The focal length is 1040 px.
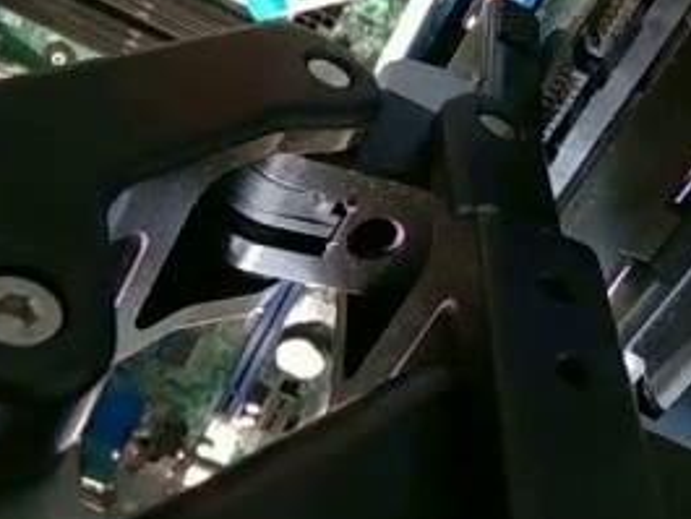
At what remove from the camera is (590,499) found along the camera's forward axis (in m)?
0.072

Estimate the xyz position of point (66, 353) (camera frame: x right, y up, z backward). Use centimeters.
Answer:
(-1.8, -0.6, -7.3)

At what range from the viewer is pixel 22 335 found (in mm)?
73

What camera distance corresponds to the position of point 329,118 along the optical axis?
11.1 cm

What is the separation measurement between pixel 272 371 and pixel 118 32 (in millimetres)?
159

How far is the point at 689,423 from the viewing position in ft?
0.392

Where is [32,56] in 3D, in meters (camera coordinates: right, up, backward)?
(-0.112, 0.075, -0.392)

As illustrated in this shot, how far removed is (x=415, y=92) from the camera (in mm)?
129

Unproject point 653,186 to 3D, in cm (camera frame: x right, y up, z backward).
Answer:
(4.3, 1.0, -14.0)

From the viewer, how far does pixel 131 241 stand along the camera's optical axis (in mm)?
95

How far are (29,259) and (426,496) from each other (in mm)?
33

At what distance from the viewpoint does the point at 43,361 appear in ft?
0.235

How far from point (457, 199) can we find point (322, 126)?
0.016 metres

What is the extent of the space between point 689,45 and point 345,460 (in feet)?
0.269

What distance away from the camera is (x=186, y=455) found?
487 millimetres

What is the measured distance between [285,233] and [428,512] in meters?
0.047

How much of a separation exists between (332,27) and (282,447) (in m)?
0.302

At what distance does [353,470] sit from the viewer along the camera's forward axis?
2.98 inches
